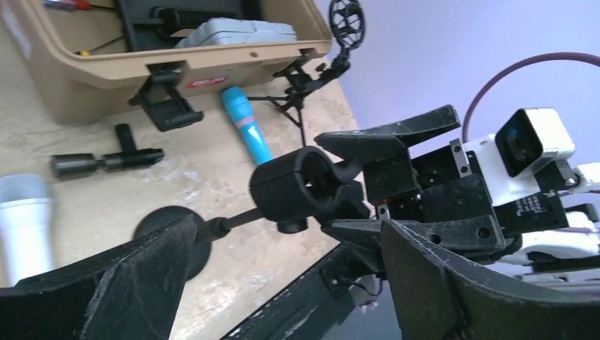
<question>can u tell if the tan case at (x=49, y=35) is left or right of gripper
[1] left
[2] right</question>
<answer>[1]</answer>
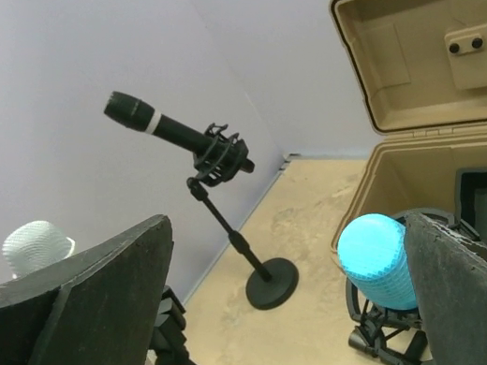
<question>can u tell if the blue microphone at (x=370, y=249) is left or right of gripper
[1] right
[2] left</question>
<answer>[1]</answer>
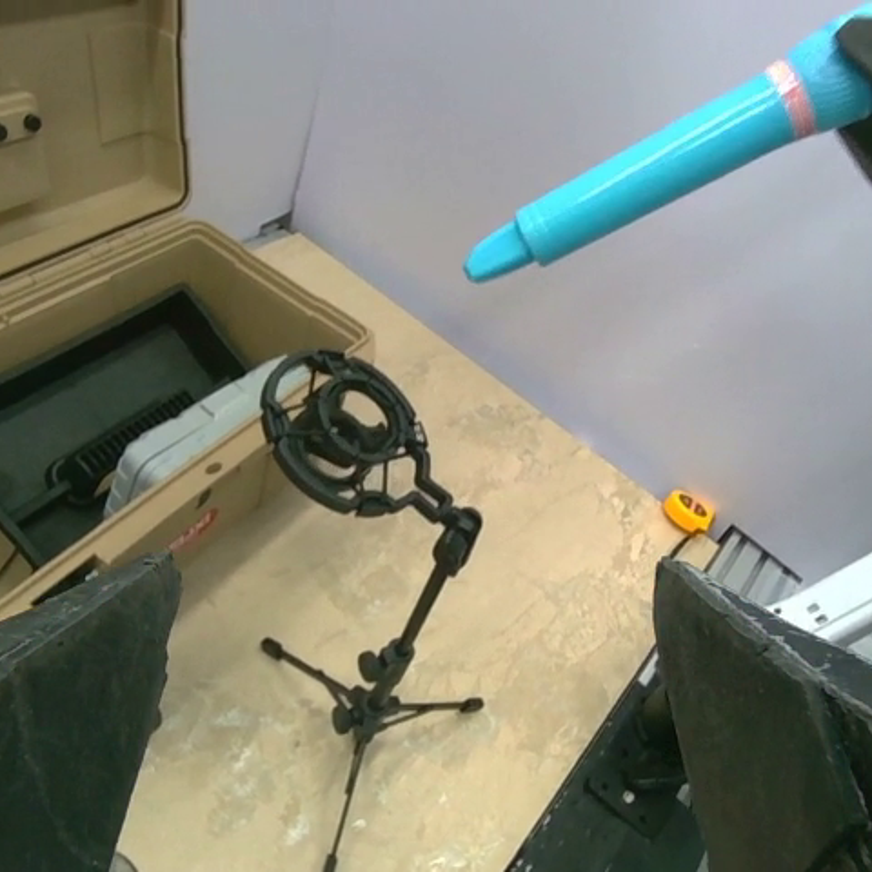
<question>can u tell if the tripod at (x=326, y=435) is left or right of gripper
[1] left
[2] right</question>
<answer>[1]</answer>
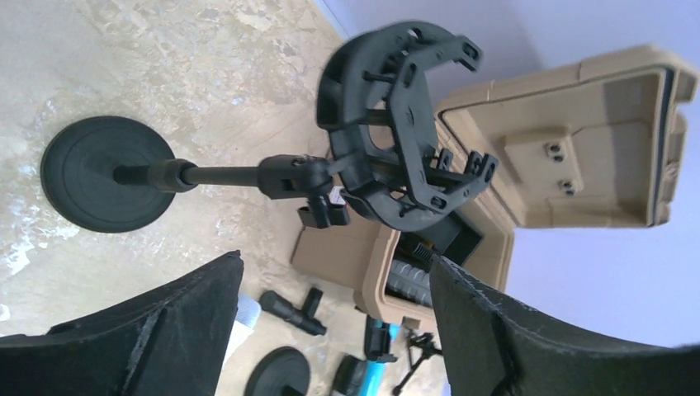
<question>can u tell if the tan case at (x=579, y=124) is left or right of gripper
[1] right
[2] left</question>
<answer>[1]</answer>
